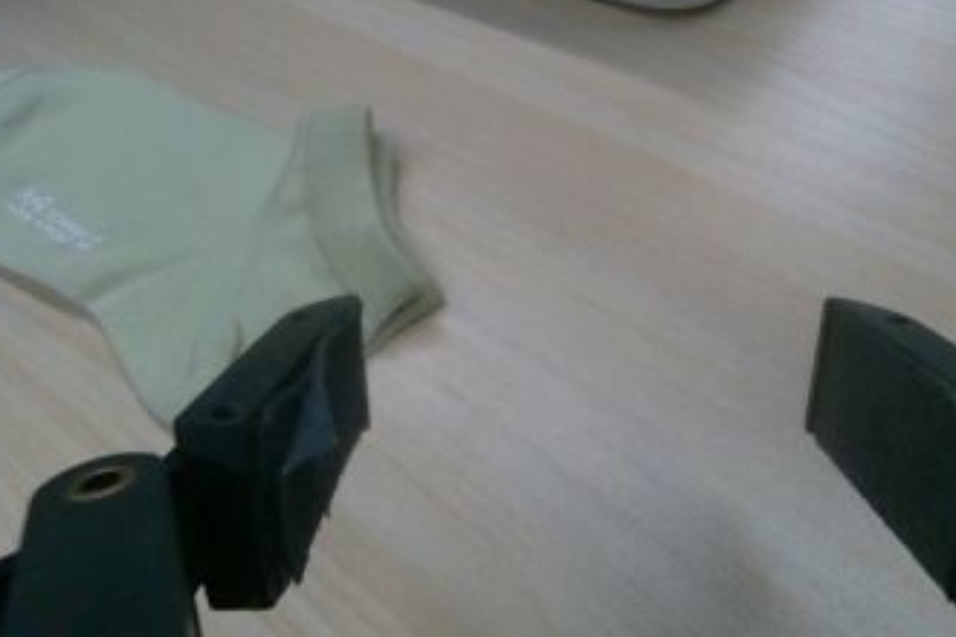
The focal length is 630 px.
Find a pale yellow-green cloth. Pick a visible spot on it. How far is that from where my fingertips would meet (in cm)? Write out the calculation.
Where the fingertips would meet: at (578, 326), depth ≈ 11.2 cm
Pale yellow-green cloth: at (195, 221), depth ≈ 19.5 cm
Forward = object depth − fingertip depth = 19.5 − 11.2 = 8.3 cm
Right of the fingertips ≈ -11.3 cm
Down from the fingertips ≈ -2.8 cm
Straight-line distance = √(forward² + right² + down²) = √(8.3² + (-11.3)² + (-2.8)²) = 14.3 cm
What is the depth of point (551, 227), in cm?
18.0
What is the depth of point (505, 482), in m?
0.14
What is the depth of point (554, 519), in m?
0.13
